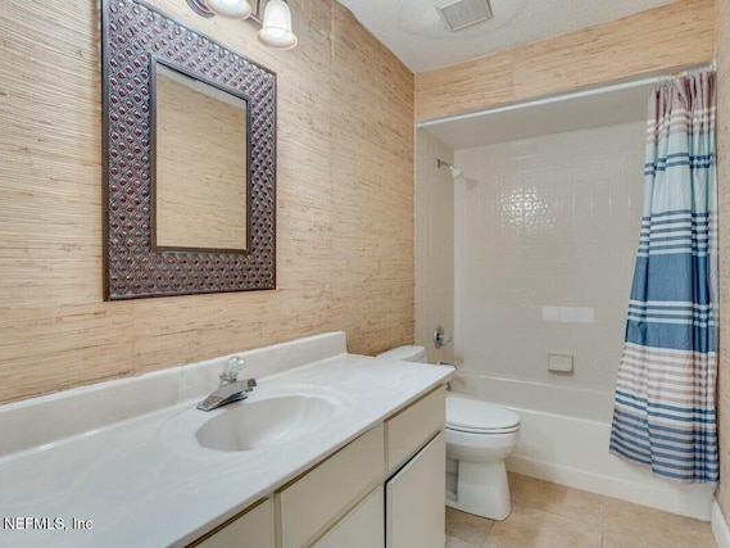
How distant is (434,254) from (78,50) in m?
2.23

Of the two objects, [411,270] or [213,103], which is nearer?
[213,103]

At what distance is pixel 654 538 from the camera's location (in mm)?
1755

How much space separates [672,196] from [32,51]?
2367mm

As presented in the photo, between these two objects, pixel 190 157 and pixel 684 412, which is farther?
pixel 684 412

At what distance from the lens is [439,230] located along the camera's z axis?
114 inches

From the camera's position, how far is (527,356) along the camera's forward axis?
292 cm

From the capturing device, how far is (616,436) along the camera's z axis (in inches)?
79.8

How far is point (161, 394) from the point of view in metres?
1.09

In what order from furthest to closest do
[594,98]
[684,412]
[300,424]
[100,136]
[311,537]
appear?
[594,98], [684,412], [300,424], [100,136], [311,537]

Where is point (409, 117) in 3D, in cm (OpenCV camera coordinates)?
(28, -97, 249)

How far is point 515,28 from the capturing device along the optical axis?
205cm

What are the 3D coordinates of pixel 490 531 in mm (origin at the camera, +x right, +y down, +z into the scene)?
(564, 1159, 1804)

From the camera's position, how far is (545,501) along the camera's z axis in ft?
6.67

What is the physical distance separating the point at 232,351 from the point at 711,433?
2044mm

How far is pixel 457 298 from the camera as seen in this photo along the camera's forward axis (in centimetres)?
318

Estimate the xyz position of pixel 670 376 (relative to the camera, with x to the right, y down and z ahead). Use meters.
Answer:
(1.38, 0.47, 1.83)

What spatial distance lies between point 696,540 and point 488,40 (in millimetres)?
2556

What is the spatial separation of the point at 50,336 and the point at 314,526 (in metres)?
0.74

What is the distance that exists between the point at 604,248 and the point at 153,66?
274 centimetres

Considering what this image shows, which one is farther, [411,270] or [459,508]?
[411,270]

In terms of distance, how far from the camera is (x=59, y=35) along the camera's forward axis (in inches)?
36.6

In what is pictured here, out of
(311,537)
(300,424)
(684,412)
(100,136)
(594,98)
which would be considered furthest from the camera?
(594,98)
